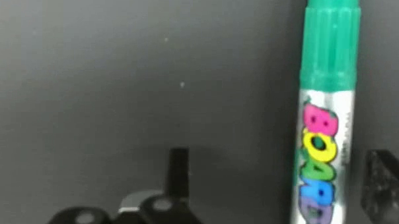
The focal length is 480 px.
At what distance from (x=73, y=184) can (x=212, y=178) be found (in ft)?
0.170

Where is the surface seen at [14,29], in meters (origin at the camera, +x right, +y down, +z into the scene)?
(-0.062, -0.028, 0.162)

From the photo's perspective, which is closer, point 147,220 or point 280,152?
point 147,220

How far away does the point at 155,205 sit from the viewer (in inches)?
4.79

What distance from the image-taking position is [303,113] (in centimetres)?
16.0

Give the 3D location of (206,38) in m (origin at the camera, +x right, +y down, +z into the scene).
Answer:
(0.002, -0.025, 0.163)

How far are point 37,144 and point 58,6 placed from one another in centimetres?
5.0

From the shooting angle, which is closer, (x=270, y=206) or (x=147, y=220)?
(x=147, y=220)

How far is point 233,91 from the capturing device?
16.9cm

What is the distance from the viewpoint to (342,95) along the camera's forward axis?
155 mm

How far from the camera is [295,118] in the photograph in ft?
0.565

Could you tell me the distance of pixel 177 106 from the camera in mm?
171

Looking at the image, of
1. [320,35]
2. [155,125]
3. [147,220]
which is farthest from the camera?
[155,125]

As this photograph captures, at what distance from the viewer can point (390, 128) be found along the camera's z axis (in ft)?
0.569

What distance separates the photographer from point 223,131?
17.4 cm

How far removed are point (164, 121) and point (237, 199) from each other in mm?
41
